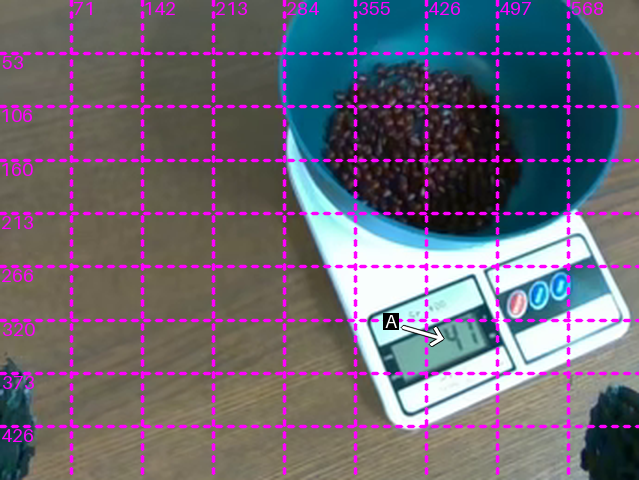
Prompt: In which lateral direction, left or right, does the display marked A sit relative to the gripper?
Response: Right.

